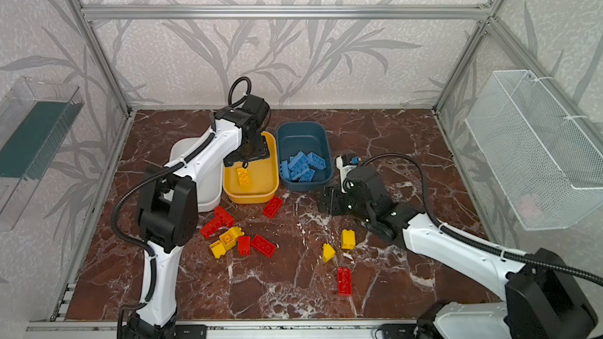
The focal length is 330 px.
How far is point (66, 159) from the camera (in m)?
0.933
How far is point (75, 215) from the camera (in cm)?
96.7
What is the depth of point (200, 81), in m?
1.185
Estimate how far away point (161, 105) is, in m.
1.269
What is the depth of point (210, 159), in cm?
60.1
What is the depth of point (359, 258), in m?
0.878
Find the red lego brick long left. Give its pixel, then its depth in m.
(209, 229), 0.903 m
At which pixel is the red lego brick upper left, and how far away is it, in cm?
(222, 218), 91.9 cm
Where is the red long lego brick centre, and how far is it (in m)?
(259, 243), 0.889 m
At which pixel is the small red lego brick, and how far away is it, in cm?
(244, 244), 87.6 cm
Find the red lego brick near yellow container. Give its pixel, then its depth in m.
(276, 203), 0.961 m
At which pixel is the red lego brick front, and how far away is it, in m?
(343, 273), 0.836 m
